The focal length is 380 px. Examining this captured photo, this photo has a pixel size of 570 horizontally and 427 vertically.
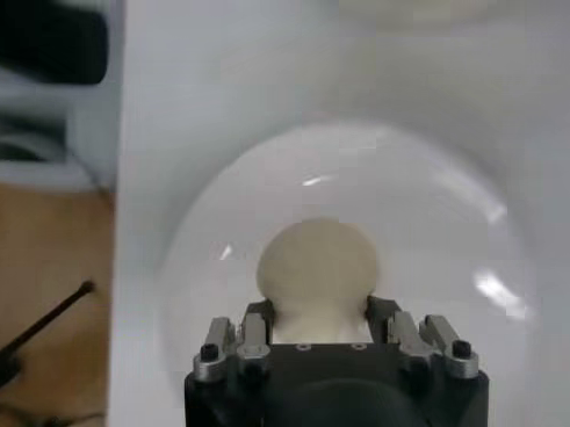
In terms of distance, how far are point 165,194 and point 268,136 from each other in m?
0.103

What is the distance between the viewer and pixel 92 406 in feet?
3.388

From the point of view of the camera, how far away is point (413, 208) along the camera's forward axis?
325 millimetres

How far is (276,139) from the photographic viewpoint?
31.0cm

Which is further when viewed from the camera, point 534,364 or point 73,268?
point 73,268

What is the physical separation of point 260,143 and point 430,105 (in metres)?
0.157

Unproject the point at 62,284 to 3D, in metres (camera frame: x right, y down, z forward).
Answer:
(-0.594, 0.191, 1.044)

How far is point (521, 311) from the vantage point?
0.305m

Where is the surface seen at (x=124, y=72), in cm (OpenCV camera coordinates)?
(-13.9, -12.3, 34.2)

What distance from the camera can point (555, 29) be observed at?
0.342 m

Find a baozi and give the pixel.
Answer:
(316, 270)

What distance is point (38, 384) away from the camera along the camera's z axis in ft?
3.399

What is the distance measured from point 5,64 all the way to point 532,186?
34.42 inches

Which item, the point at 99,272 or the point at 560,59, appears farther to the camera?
the point at 99,272

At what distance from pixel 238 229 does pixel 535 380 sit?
303mm

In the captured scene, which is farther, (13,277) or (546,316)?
(13,277)

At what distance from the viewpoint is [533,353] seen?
33.3cm

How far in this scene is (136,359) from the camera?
1.094ft

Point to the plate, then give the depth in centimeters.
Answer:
(441,209), 32.1 centimeters
